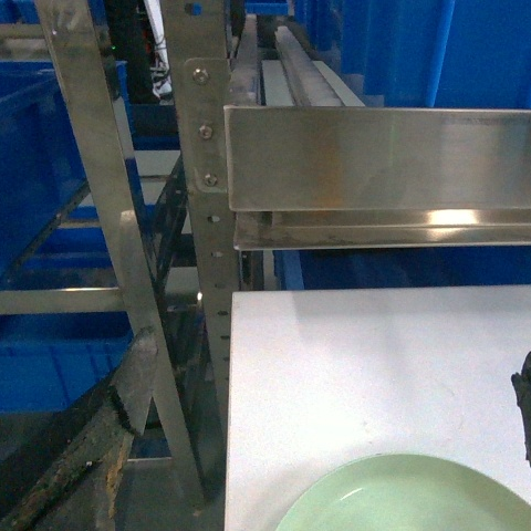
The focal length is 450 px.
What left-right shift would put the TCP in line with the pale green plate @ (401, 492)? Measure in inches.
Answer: 2.2 inches right
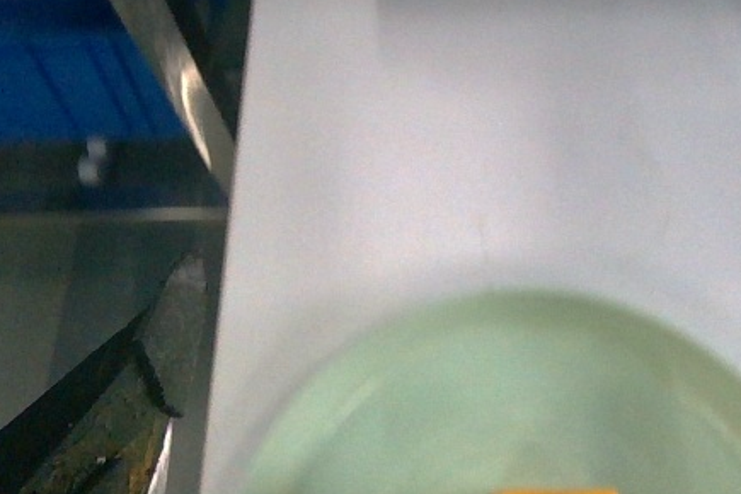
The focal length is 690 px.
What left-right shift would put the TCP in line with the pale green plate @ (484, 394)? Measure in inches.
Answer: 0.5 inches right
